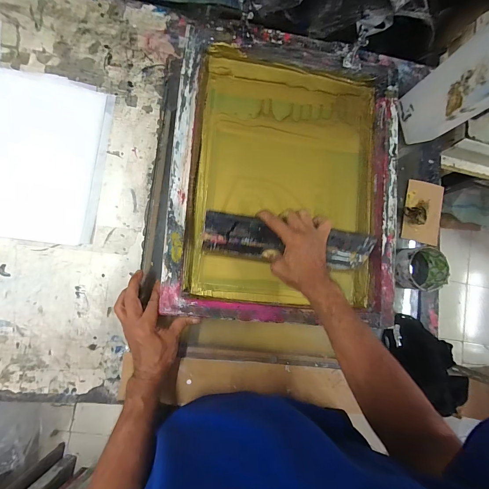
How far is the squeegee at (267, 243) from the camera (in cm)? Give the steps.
Edges: (203, 230), (369, 256)
Physical size ≈ 28.4 cm
Apparent size = √((369 − 203)² + (256 − 230)²) = 168 px
Focal length ≈ 280 px
Distance from the camera = focal length × physical size / apparent size = 280 × 28.4 / 168 = 47.3 cm
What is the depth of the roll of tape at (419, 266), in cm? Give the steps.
Edges: (394, 268), (449, 268)
Physical size ≈ 10.4 cm
Apparent size = 449 − 394 = 55 px
Distance from the camera = focal length × physical size / apparent size = 280 × 10.4 / 55 = 52.9 cm
